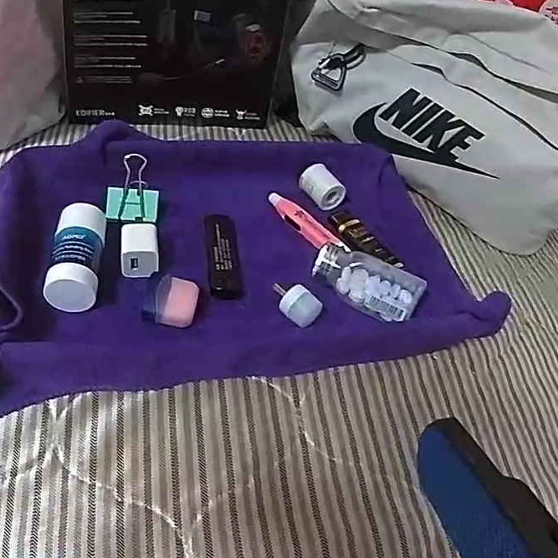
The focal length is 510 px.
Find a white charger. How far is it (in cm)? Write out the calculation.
Location: (139, 248)
Endpoints: (140, 223), (140, 278)
Apparent size = 278 − 223 = 55 px
True size ≈ 3.9 cm
Distance from the camera = focal length × true size / apparent size = 510 × 3.9 / 55 = 36.2 cm
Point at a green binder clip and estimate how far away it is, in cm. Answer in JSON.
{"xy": [133, 201], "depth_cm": 40.6}
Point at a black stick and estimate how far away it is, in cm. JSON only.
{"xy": [222, 257], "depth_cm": 37.9}
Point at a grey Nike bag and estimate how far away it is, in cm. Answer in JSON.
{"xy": [488, 130], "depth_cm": 38.7}
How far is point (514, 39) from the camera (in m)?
0.378
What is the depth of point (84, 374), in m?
0.301
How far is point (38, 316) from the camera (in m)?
0.338
